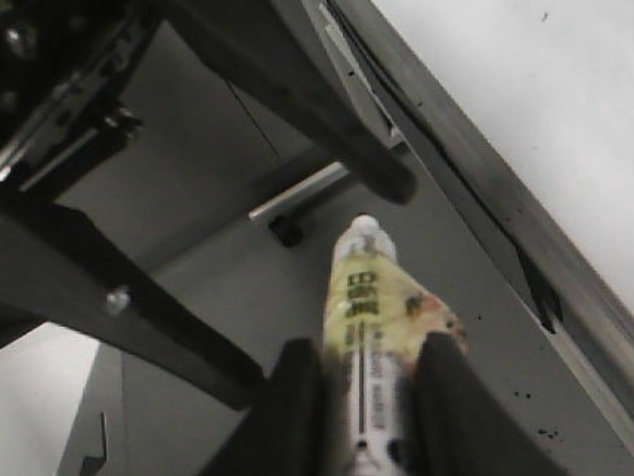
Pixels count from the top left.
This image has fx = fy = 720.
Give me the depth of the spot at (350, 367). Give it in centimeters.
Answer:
Depth: 10.7 centimeters.
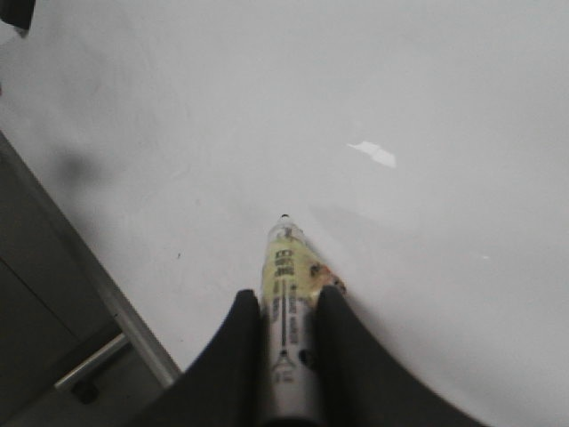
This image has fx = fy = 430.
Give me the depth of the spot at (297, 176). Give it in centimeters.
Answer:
Depth: 22.9 centimeters.
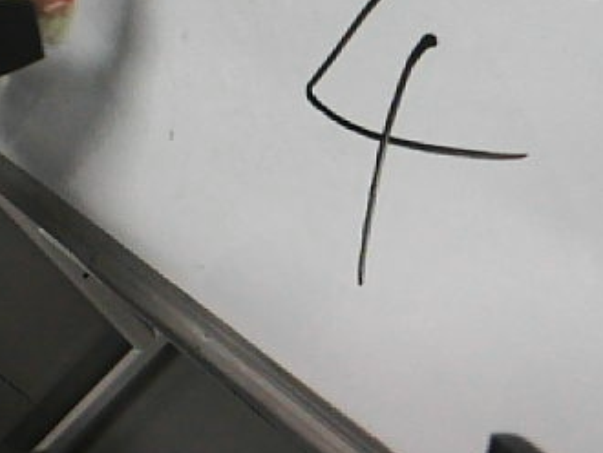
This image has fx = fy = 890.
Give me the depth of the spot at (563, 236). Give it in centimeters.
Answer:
Depth: 24.0 centimeters.
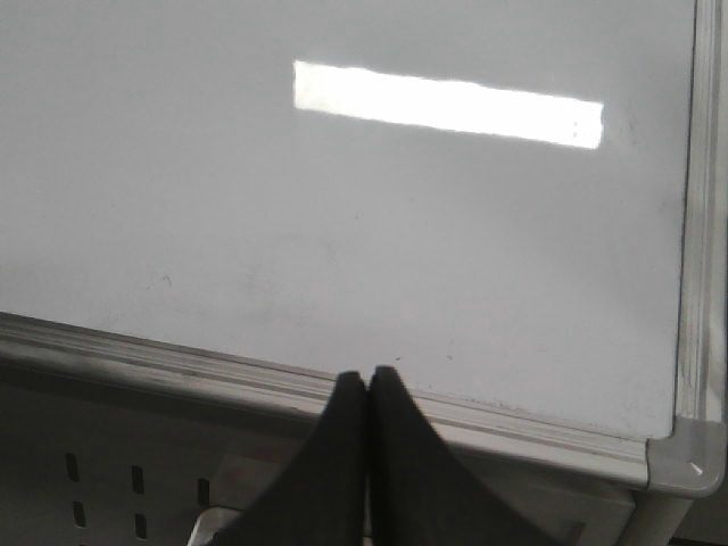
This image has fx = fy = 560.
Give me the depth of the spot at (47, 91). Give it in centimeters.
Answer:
Depth: 26.4 centimeters.
